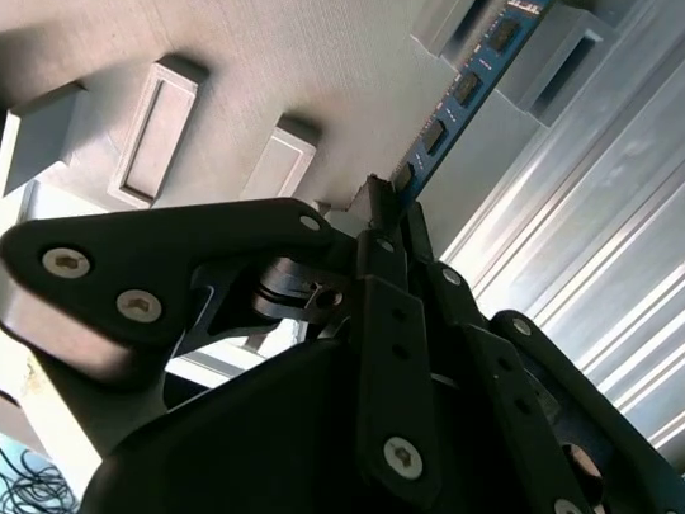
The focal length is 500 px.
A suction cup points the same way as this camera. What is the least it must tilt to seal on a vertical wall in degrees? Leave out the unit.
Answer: 58
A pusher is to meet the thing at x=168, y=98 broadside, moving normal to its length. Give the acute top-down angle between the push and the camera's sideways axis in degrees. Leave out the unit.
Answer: 29
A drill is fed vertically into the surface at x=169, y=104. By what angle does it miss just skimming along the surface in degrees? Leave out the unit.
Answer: 86
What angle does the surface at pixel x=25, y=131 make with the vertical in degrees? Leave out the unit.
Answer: 4
